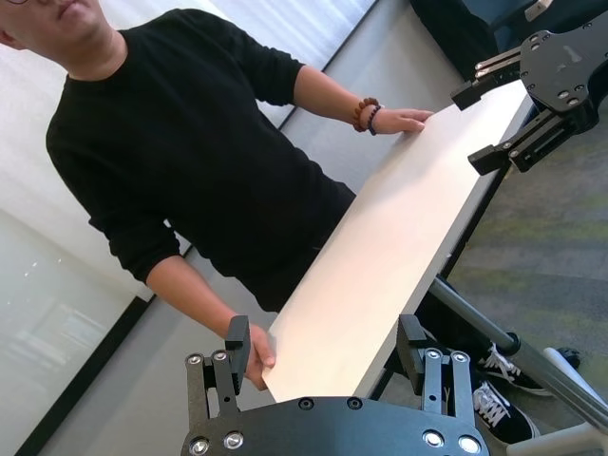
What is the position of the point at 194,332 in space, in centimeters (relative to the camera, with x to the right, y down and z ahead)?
(-37.7, 36.2, 133.1)

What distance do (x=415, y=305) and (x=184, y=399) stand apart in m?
1.160

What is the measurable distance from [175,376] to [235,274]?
0.651 m

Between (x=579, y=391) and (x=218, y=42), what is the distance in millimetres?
1019

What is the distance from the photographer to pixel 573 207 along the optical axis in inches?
52.61

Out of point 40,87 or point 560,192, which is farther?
point 560,192

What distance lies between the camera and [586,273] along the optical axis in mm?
1141

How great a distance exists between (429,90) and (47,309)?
172.5cm

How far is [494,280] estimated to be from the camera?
1426 mm

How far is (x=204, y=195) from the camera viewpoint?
746 millimetres

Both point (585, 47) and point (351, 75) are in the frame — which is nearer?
point (585, 47)

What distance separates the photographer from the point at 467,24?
1475 millimetres

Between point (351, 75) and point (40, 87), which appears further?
point (351, 75)

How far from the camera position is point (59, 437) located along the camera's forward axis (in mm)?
1188

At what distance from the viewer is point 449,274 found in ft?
5.458

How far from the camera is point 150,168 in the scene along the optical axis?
70.0 centimetres

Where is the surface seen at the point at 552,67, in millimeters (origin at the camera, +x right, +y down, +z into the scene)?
(169, -110, 247)
